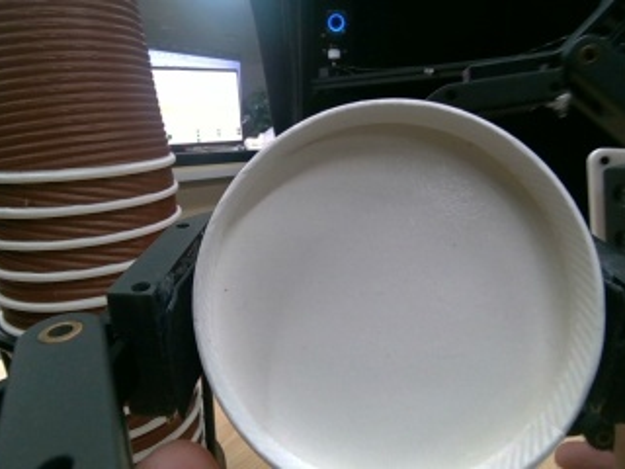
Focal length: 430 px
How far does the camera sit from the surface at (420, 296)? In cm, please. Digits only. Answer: 8.1
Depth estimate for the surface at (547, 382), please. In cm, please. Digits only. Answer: 7.4
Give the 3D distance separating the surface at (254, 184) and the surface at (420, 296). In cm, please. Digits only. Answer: 3.9
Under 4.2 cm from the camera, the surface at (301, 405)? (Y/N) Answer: N
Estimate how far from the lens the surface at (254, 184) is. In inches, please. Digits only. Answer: 3.3
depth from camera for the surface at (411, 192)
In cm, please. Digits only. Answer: 8.4
